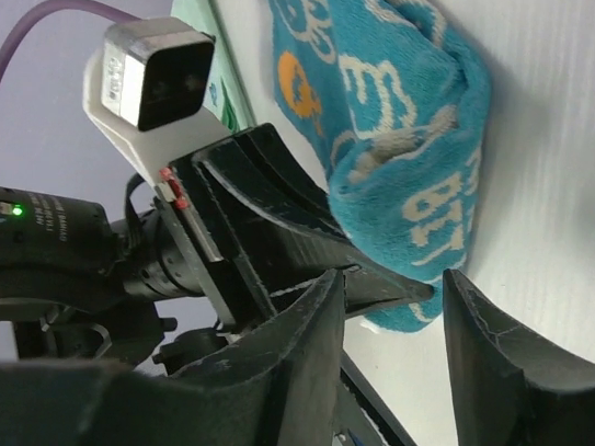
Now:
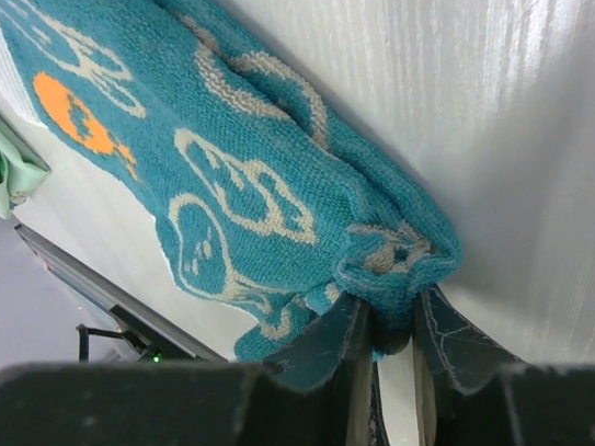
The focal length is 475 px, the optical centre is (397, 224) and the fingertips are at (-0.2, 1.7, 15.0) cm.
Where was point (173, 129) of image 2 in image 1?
[341, 59]
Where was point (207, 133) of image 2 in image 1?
[357, 47]
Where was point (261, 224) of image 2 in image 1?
[375, 132]
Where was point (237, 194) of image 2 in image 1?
[360, 109]
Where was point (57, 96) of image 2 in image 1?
[289, 70]
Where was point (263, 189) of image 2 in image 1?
[384, 91]
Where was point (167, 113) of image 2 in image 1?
[341, 43]
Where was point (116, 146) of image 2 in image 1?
[313, 104]
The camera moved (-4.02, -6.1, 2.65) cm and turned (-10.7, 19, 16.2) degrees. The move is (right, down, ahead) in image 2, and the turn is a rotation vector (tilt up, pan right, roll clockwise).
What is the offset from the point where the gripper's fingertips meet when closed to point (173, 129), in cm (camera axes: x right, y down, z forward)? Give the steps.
Match in image 1: (341, 59)
Lens distortion: small
With the camera's turn undone = (341, 59) rotated by (10.7, -19, -16.2) degrees = (85, -24)
Disparity in y = -24 - 129 = -153 px
Pixels from centre = -24 - 224 = -248 px
Depth = (focal length * move down - pixels from centre * move ahead) / disparity = (475 * (-6.1) - (-248) * 2.65) / (-153) = (-2897.5 - (-657.2)) / (-153) = -2240.3 / (-153) = 14.6 cm
Right of the camera = (x - centre x) * depth / focal length = (173 - 397) * 14.6 / 475 = -6.9 cm
Down from the camera = (y - centre y) * depth / focal length = (129 - 224) * 14.6 / 475 = -2.9 cm
From the fingertips = (right, down, depth) - fingertips = (-6.9, -2.9, 14.6) - (-0.2, 1.7, 15.0) = (-6.7, -4.6, -0.4) cm
Between the fingers? no
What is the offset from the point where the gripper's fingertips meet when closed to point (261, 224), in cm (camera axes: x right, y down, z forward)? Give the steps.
Match in image 1: (375, 132)
Lens distortion: small
With the camera's turn undone = (375, 132) rotated by (10.7, -19, -16.2) degrees = (160, 59)
Disparity in y = 59 - 224 = -165 px
Pixels from centre = 59 - 224 = -165 px
Depth = (focal length * move down - pixels from centre * move ahead) / disparity = (475 * (-6.1) - (-165) * 2.65) / (-165) = (-2897.5 - (-437.25)) / (-165) = -2460.25 / (-165) = 14.9 cm
Right of the camera = (x - centre x) * depth / focal length = (261 - 397) * 14.9 / 475 = -4.3 cm
Down from the camera = (y - centre y) * depth / focal length = (224 - 224) * 14.9 / 475 = 0.0 cm
From the fingertips = (right, down, depth) - fingertips = (-4.3, 0.0, 14.9) - (-0.2, 1.7, 15.0) = (-4.1, -1.7, -0.1) cm
Between the fingers? maybe
